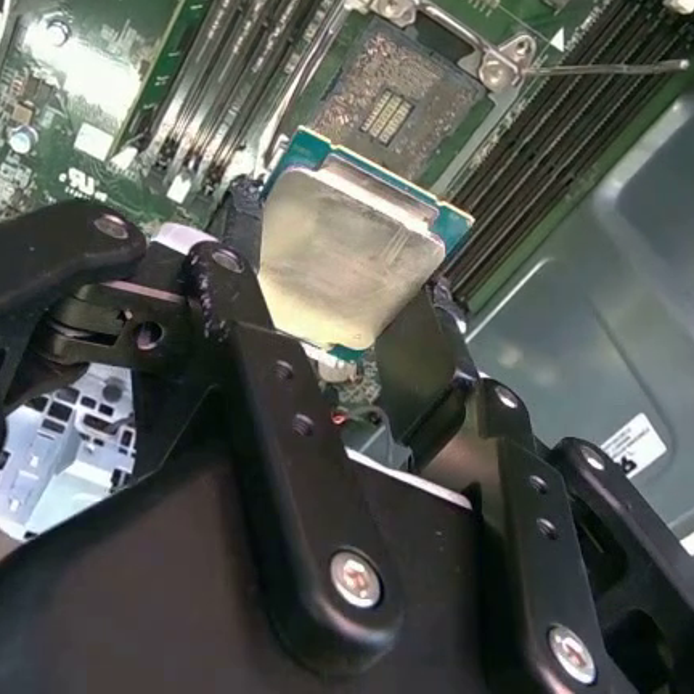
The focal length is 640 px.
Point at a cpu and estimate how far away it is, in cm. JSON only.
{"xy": [349, 254], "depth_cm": 14.4}
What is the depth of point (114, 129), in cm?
25.2
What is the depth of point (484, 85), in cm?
23.6
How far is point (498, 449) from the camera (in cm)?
9.8
